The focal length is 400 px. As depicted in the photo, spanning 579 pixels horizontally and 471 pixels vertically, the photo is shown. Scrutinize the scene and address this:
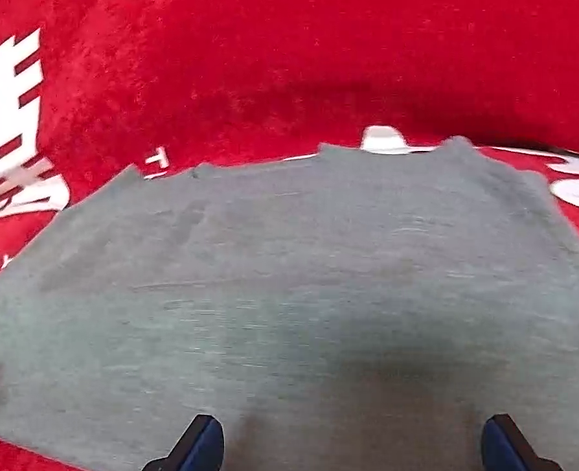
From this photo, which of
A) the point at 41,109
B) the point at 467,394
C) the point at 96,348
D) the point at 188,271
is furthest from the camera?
the point at 41,109

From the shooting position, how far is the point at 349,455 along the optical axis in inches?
4.89

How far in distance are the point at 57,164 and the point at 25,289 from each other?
10.72 inches

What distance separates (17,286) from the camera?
0.29 meters

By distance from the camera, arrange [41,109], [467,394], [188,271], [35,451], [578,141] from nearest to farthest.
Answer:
[467,394], [35,451], [188,271], [578,141], [41,109]

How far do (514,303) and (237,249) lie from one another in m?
0.16

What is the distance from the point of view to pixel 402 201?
0.25 m

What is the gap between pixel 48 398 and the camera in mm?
182

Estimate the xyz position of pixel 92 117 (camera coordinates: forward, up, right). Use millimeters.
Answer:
(419, 147, -232)

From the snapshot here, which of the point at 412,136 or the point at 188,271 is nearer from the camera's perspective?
the point at 188,271

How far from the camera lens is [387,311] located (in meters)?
0.17

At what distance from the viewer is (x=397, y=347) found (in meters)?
0.15

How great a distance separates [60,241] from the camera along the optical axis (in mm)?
330

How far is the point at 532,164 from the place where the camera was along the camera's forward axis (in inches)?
11.79

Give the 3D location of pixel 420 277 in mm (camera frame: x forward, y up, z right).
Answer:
(186, -19, 63)

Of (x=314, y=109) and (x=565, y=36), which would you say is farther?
(x=314, y=109)

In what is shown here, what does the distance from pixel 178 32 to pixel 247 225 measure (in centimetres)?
22.7

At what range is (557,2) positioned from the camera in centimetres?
24.1

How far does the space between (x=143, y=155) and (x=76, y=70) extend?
148 millimetres

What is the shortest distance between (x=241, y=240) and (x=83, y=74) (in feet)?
1.09

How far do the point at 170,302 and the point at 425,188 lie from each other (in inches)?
7.02

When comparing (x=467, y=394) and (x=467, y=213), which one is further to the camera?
(x=467, y=213)

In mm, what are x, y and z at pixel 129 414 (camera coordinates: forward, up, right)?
(163, -78, -77)
